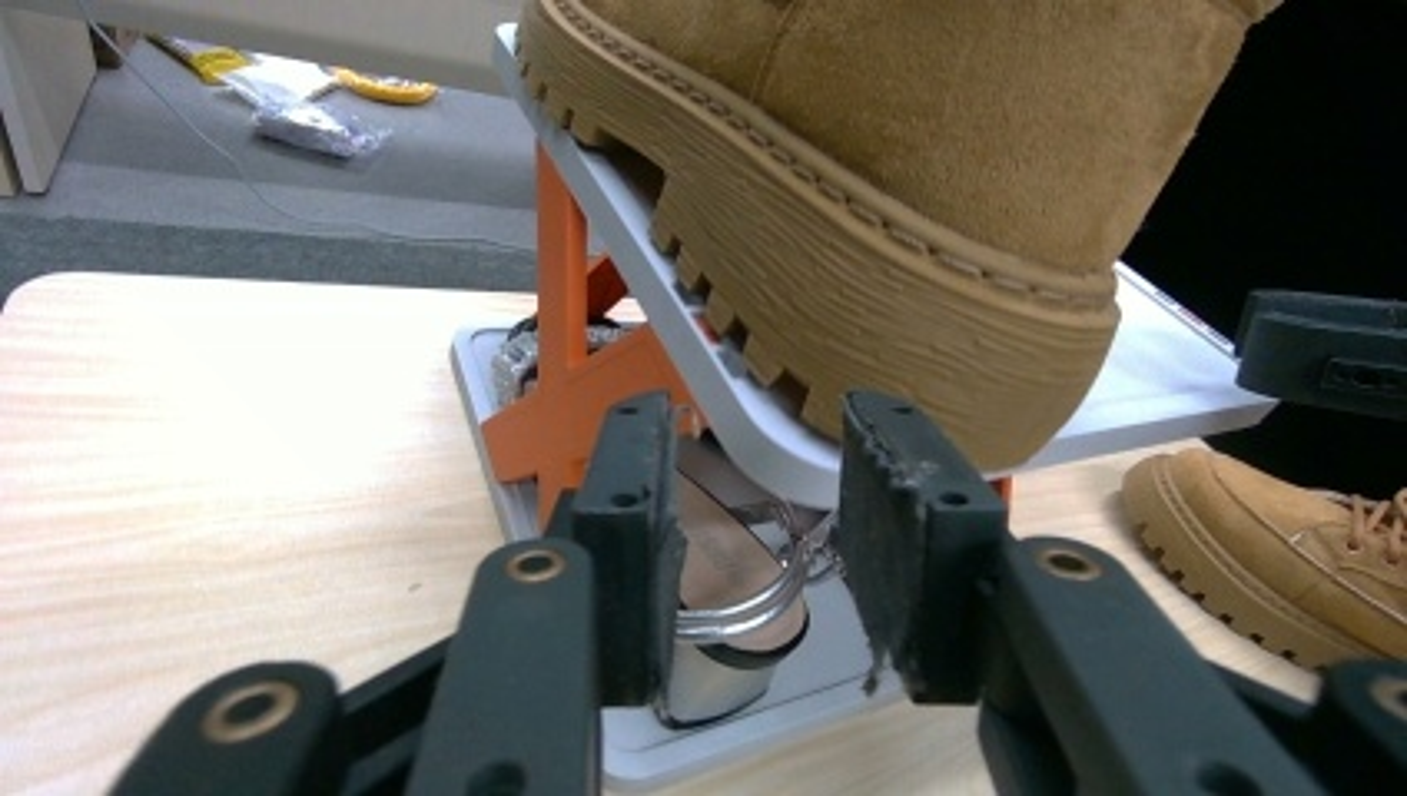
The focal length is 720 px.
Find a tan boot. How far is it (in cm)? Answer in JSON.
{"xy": [1285, 555], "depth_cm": 41.4}
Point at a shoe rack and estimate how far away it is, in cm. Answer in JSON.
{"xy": [1166, 399], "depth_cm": 22.8}
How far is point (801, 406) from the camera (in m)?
0.159
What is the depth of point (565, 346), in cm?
24.4
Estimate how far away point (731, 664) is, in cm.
24.6
